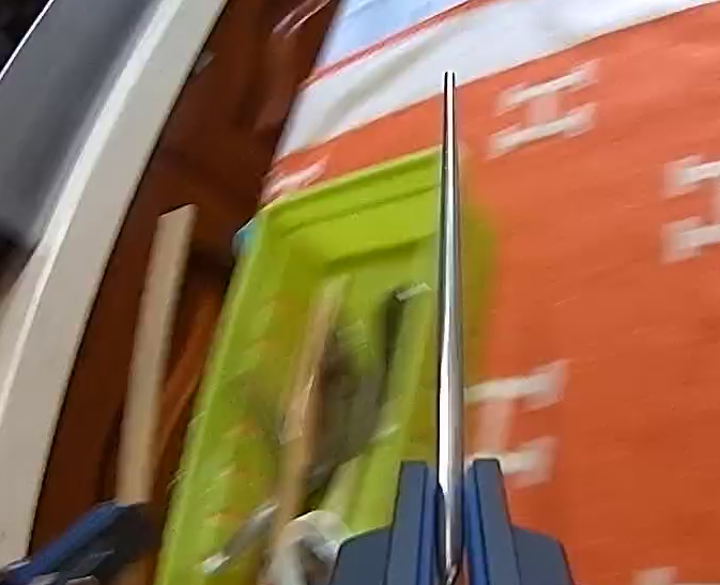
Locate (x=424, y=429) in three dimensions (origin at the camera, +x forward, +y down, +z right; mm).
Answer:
(214, 46, 21)

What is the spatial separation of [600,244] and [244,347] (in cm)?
16.5

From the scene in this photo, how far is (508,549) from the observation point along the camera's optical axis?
9.1 centimetres

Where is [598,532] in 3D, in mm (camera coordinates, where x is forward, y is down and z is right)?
(189, 77, 74)

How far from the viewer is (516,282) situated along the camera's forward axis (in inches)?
10.05

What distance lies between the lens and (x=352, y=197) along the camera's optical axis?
0.293 m

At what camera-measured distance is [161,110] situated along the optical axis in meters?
0.472

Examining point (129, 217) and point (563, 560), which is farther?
point (129, 217)

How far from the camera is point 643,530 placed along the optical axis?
17.8 centimetres

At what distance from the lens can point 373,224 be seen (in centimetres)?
30.3

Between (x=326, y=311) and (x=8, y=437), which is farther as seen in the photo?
(x=8, y=437)

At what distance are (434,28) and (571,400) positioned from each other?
0.869 ft

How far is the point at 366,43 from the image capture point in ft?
1.436

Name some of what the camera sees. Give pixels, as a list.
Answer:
- metal chopstick (447,256)

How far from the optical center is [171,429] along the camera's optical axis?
1.522 ft

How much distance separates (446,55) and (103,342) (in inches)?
11.53

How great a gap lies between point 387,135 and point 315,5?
1.242 feet

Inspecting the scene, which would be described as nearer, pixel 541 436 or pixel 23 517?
pixel 541 436
